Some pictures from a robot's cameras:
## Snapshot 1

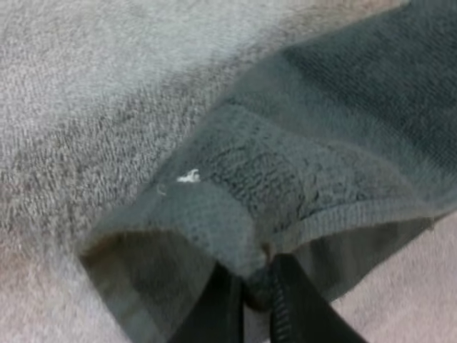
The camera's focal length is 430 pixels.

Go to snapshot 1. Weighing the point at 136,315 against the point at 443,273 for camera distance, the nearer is the point at 136,315.
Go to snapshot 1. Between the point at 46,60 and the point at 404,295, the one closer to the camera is the point at 46,60.
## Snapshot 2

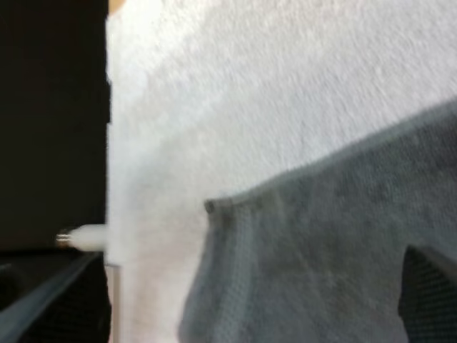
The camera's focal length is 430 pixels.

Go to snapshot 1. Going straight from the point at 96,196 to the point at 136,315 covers 70 mm.
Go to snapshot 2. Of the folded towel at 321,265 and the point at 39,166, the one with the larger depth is the point at 39,166.
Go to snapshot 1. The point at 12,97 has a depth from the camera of 229 mm.
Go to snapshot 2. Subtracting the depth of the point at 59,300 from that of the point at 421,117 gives 148 mm.
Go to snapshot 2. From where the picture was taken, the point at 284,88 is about 320 mm away.
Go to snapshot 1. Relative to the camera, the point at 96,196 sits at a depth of 245 mm.
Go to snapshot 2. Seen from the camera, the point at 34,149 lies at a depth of 836 mm.
